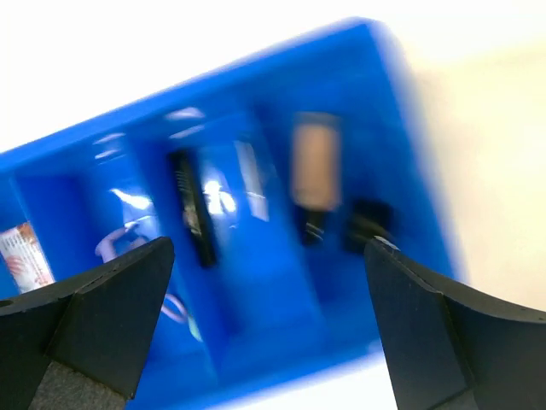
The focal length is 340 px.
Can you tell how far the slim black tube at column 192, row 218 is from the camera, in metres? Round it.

0.27 m.

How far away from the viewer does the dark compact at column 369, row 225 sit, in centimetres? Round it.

24 cm.

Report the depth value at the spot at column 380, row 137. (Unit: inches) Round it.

9 in.

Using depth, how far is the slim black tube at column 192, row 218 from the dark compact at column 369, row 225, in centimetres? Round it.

14 cm.

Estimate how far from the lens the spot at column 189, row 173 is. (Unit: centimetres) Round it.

27 cm.

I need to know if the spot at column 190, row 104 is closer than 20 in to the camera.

Yep.

